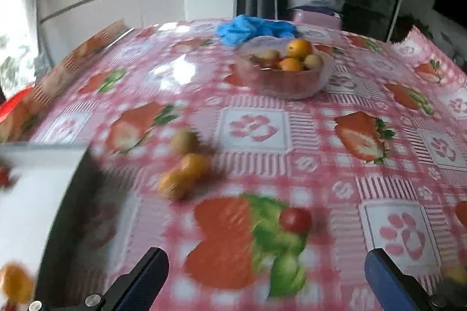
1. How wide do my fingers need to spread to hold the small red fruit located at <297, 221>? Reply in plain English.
About 2.4 centimetres across.
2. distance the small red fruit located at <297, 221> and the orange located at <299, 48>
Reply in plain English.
That's roughly 22.9 centimetres.
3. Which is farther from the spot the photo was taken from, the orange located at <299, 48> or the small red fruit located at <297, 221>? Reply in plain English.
The farther one is the orange.
